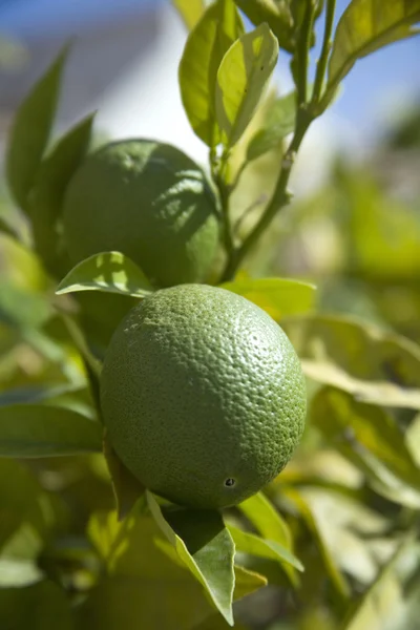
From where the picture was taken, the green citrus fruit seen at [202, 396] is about 13.6 inches away.
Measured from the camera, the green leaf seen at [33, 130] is 17.8 inches away.
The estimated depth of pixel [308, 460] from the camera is 21.0 inches.
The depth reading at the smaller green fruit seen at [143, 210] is 15.4 inches.
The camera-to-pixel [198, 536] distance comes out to 14.0 inches.
